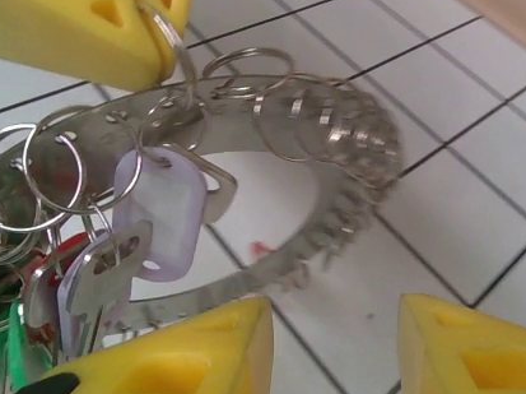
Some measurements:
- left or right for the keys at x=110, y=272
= left
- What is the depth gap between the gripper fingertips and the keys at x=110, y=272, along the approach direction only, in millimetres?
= 25
